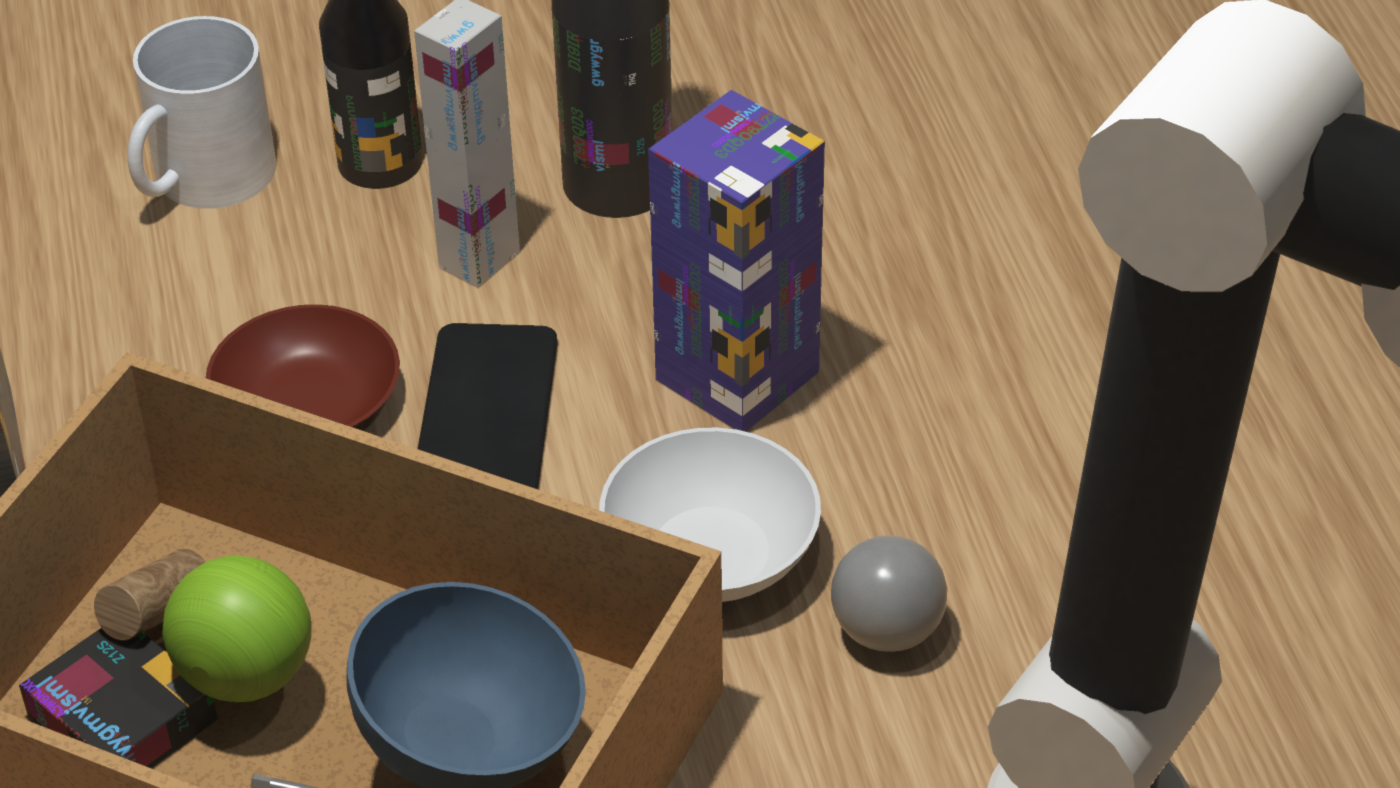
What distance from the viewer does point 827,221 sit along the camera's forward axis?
1.885 m

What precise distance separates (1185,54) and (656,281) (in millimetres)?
613

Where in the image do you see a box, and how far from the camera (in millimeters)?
[468,140], 1757 millimeters

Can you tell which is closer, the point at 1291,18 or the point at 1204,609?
the point at 1291,18

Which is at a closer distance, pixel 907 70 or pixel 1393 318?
pixel 1393 318

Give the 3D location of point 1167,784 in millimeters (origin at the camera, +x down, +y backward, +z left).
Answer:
(210, -1505, -251)

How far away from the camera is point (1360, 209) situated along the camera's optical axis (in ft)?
3.736

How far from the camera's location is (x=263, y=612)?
4.989 feet

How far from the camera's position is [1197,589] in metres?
1.349

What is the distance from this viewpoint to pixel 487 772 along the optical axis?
1454 mm

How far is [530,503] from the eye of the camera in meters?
1.545

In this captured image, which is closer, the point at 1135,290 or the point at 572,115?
the point at 1135,290

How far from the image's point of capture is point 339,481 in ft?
5.280

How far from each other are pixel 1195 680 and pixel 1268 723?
176 mm

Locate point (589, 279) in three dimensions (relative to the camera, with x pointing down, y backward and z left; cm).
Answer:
(-7.5, -184.7, 7.3)

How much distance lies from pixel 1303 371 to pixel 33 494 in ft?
2.583

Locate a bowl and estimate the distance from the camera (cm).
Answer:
(311,361), 178.9 cm

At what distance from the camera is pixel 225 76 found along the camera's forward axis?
1921 mm

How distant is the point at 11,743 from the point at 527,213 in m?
0.592
